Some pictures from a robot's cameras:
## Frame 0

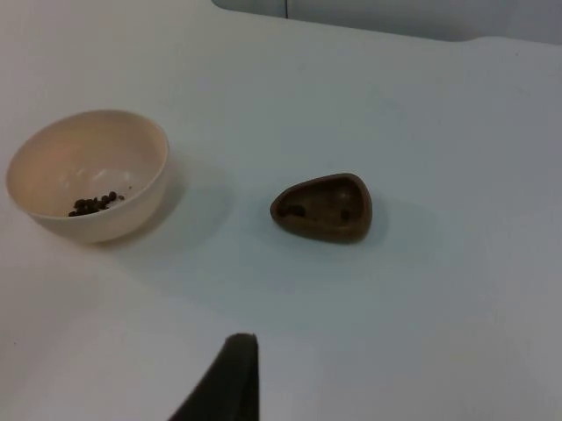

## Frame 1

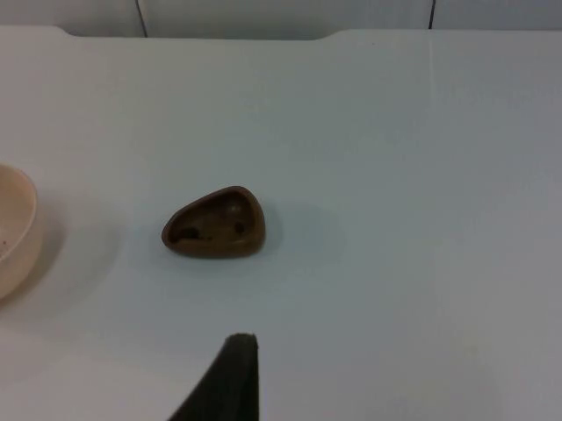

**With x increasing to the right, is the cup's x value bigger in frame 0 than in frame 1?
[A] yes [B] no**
[A] yes

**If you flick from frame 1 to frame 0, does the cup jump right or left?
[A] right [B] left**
[A] right

